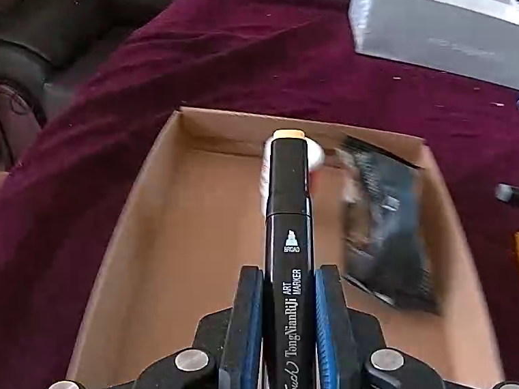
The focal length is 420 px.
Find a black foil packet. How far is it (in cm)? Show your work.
Pixel: (385, 250)
Edges: (344, 229), (419, 220)
Apparent size = sqrt((419 - 344)**2 + (229 - 220)**2) = 76 px
True size ~ 4.6 cm
Depth = focal length * true size / apparent size = 420 * 4.6 / 76 = 25.4 cm
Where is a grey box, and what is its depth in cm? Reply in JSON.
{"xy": [408, 16], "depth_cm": 47.1}
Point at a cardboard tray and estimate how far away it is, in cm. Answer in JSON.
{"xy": [188, 228], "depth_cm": 26.6}
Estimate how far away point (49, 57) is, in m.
1.036
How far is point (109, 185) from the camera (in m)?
0.280
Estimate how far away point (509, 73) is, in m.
0.502
